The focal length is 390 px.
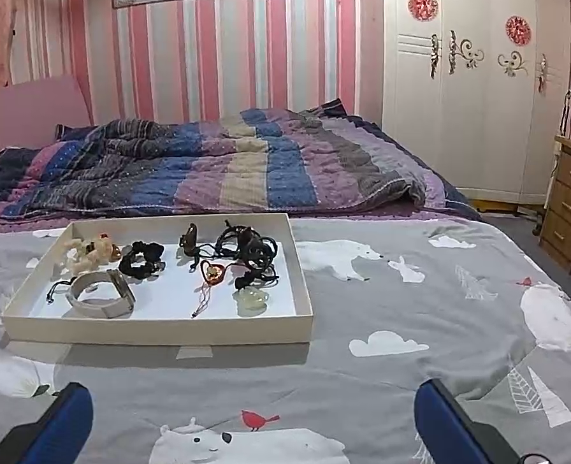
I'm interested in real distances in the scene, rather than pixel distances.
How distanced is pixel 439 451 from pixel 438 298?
38.2cm

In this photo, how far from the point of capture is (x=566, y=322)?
15.36 inches

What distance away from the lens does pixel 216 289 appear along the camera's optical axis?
45.5 cm

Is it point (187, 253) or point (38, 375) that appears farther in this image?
point (187, 253)

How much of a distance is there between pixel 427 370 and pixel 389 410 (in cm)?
6.6

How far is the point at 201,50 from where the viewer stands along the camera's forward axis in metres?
2.753

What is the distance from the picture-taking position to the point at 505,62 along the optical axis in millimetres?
2296

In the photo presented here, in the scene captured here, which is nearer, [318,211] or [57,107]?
[318,211]

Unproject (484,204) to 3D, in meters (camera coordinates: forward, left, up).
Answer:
(2.733, -1.525, 0.232)

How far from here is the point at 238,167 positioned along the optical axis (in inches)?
62.81

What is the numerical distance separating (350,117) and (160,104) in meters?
1.480

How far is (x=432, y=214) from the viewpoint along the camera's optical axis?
131.3 centimetres

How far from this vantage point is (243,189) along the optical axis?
136.3cm

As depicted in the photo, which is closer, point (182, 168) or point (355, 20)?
point (182, 168)

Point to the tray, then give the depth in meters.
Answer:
[148,331], 0.350 meters

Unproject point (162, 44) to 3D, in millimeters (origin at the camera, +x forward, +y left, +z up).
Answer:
(2703, 913, 1474)

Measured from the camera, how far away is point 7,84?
6.193ft

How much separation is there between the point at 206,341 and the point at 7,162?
1805 millimetres
